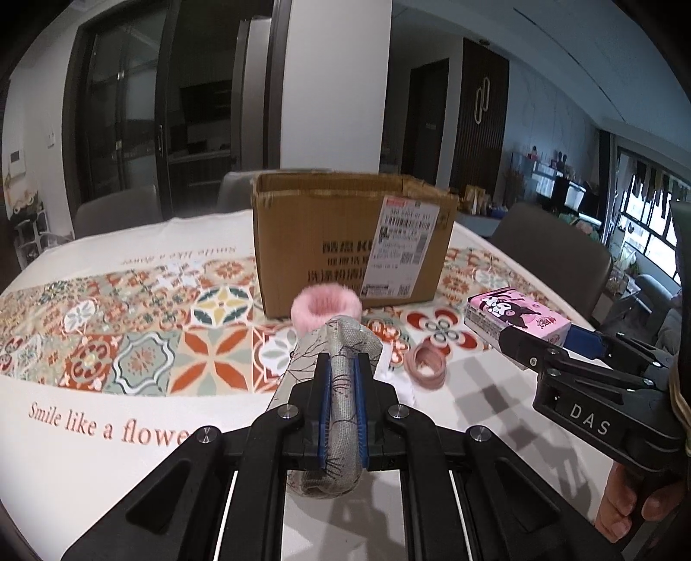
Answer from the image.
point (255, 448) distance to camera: 5.6 cm.
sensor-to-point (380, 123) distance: 129.7 cm.
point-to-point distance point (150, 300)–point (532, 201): 373.8 cm.
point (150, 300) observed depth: 31.7 cm.
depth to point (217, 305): 32.4 cm.
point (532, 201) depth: 261.0 cm.
